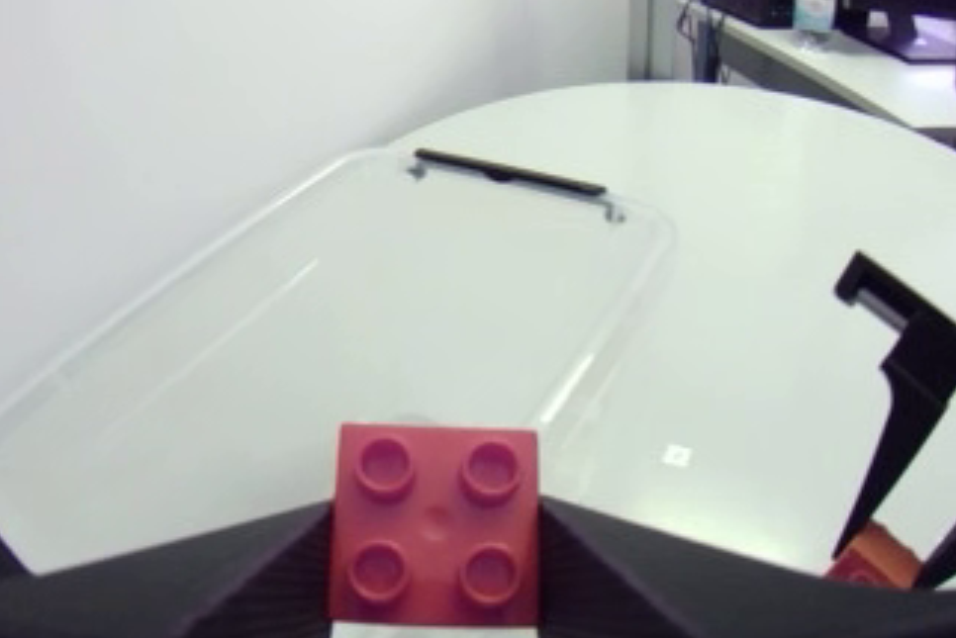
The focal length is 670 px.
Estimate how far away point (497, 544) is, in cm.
8.7
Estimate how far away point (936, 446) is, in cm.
36.9
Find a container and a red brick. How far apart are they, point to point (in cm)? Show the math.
Container: at (289, 324), depth ≈ 34.7 cm
Red brick: at (437, 520), depth ≈ 9.0 cm
Offset across the image ≈ 8.2 cm
Depth offset = 34.7 - 9.0 = 25.7 cm
Total distance = √(offset across the image² + depth offset²) = √(8.2² + 25.7²) = 27.0 cm
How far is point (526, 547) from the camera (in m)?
0.09
